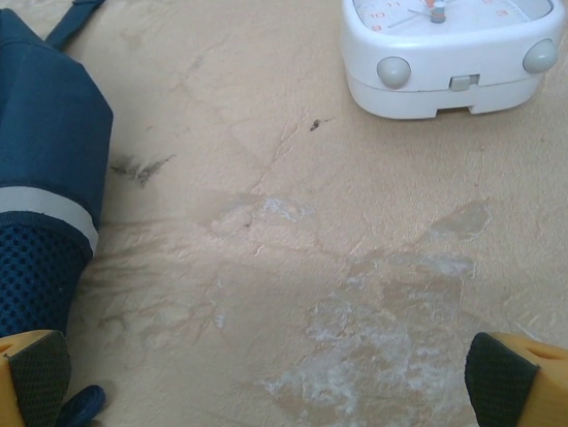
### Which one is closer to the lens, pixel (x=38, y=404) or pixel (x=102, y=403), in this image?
pixel (x=38, y=404)

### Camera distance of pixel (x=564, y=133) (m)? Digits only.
0.193

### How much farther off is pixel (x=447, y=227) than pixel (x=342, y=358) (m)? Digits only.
0.025

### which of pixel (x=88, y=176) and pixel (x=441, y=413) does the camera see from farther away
pixel (x=88, y=176)

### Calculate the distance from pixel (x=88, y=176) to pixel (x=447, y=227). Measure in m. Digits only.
0.152

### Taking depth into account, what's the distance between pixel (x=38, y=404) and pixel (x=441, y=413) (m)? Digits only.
0.117

